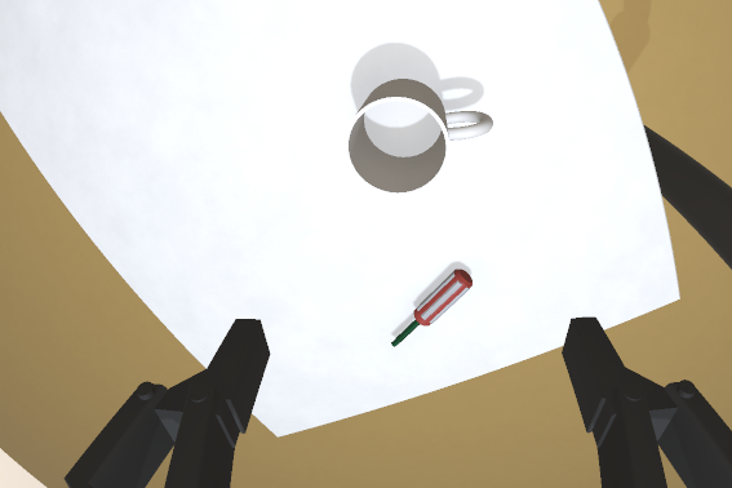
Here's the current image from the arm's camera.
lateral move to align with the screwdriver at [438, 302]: 3 centimetres right
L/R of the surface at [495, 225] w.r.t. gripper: right
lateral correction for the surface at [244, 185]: 17 centimetres left
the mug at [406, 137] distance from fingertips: 32 centimetres
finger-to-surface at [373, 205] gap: 34 centimetres
